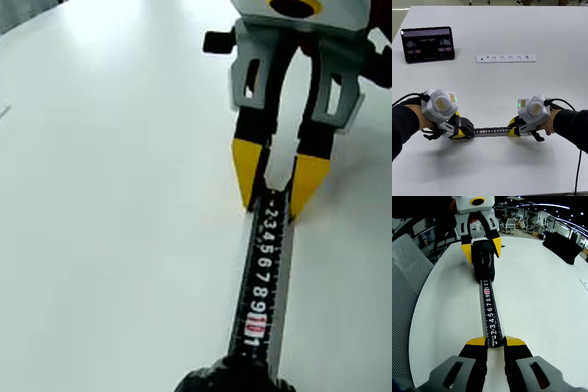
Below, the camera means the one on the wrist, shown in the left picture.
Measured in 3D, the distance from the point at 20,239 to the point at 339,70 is 259 millimeters.
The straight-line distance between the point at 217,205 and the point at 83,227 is 101 millimeters.
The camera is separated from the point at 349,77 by 193 millimeters.
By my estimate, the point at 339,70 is 194 millimeters from the camera.
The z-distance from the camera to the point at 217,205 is 252 millimeters.
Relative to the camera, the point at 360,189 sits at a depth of 253 millimeters.
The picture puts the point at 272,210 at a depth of 232 millimeters.
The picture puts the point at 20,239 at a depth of 252 millimeters.
